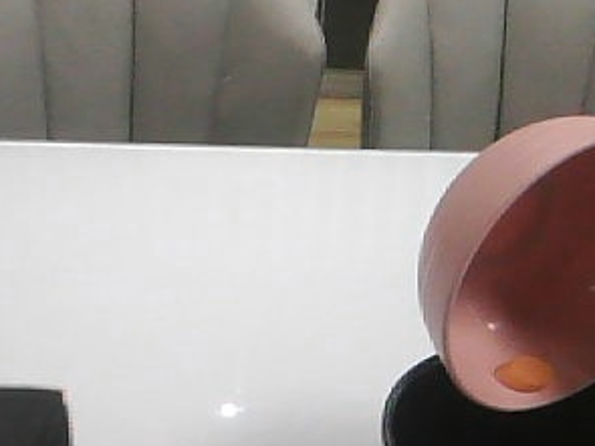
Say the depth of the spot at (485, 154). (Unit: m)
0.375 m
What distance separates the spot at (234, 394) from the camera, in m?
0.575 m
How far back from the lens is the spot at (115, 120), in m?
1.305 m
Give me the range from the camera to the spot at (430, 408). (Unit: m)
0.468 m
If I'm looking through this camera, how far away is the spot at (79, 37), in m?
1.254 m
